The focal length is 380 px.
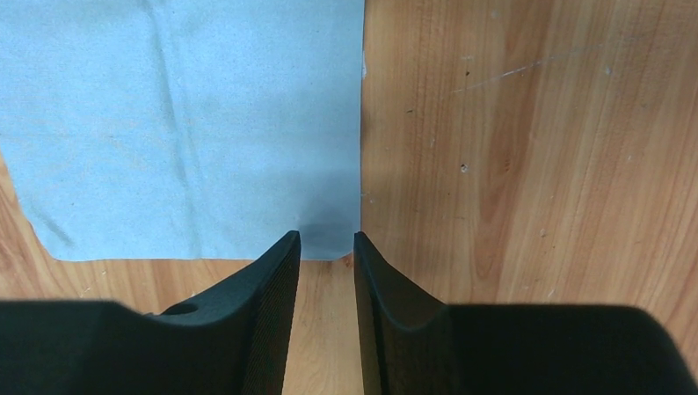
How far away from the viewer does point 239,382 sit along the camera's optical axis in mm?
64

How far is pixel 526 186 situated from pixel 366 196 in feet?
0.202

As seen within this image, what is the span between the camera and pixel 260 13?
120mm

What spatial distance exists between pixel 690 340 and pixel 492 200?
128 millimetres

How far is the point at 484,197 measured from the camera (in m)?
0.149

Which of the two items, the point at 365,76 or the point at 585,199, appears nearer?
the point at 365,76

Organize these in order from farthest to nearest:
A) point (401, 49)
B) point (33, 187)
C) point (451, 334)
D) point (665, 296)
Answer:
point (665, 296) > point (33, 187) > point (401, 49) > point (451, 334)

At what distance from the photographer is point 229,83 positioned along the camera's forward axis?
0.129m

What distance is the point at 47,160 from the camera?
0.140 metres

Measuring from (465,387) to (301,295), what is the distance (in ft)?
0.475

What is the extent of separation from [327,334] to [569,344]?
0.158 meters

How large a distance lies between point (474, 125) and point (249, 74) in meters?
0.081

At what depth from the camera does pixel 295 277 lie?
0.136 metres

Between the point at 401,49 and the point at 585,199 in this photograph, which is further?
the point at 585,199

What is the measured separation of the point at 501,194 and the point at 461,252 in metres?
0.030

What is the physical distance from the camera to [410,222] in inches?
6.03

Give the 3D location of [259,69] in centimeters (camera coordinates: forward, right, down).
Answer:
(12.7, -3.0, -4.3)

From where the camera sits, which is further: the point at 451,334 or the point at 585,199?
the point at 585,199

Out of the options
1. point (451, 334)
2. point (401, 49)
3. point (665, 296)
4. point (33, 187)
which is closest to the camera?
point (451, 334)

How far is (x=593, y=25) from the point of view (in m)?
0.122

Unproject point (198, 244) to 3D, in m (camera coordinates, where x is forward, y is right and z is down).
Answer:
(0.157, -0.063, 0.019)

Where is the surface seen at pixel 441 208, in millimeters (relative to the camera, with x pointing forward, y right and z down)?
(151, 37, 4)

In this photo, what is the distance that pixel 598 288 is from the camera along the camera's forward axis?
0.168 metres
